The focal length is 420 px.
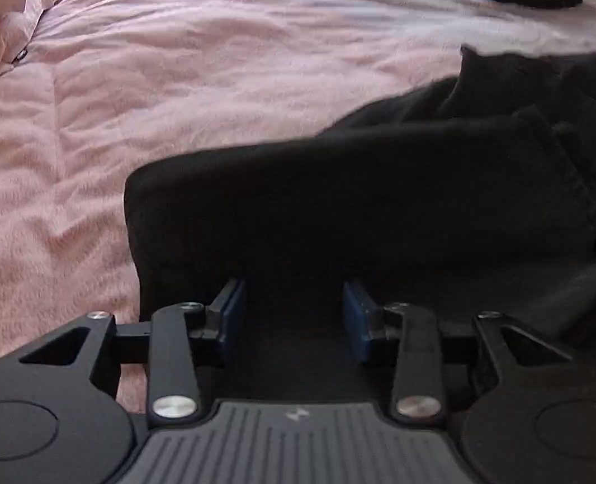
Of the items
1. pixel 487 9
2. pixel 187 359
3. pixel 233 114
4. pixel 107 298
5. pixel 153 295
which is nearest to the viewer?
pixel 187 359

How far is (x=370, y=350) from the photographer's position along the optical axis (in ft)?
0.33

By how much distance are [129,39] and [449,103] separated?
0.43 meters

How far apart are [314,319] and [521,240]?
0.10 metres

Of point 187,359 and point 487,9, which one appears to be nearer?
point 187,359

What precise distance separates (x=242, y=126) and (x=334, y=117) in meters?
0.07

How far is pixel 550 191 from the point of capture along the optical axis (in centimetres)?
19.8

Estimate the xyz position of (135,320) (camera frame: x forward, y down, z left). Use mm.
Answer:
(185, 39, 77)

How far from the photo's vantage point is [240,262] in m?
0.17

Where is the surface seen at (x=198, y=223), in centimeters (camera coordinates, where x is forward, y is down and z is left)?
(17.5, -0.7, 4.3)

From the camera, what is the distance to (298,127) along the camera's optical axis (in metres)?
0.29

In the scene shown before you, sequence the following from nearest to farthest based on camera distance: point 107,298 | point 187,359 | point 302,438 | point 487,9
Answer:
point 302,438 < point 187,359 < point 107,298 < point 487,9

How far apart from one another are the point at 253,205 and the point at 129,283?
0.274 feet

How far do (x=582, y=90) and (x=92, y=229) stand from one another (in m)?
0.38

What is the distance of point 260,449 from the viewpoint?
55mm

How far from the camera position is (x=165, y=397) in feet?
0.22

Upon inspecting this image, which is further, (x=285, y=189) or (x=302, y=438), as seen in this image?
(x=285, y=189)

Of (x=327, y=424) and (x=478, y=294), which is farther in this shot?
(x=478, y=294)

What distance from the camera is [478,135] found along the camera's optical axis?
206mm

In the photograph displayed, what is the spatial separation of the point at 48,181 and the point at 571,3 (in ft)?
3.04

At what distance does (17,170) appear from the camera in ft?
0.98

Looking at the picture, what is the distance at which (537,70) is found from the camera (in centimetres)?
27.5

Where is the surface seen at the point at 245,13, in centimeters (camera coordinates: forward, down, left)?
(51.3, -31.8, 7.5)
